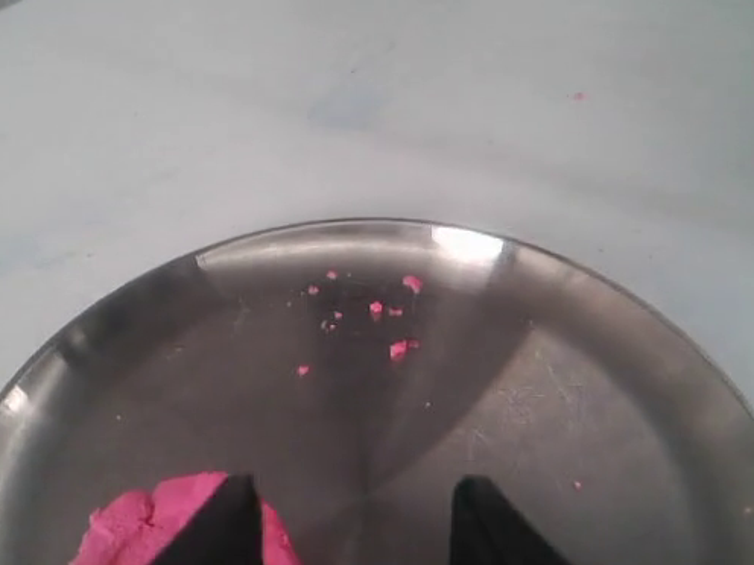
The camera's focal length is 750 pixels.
If the dough switched sides relative to the gripper, would it end up on the camera's right? Yes
To bring the dough to the middle of the view, should the image content be dragged left or right? Right
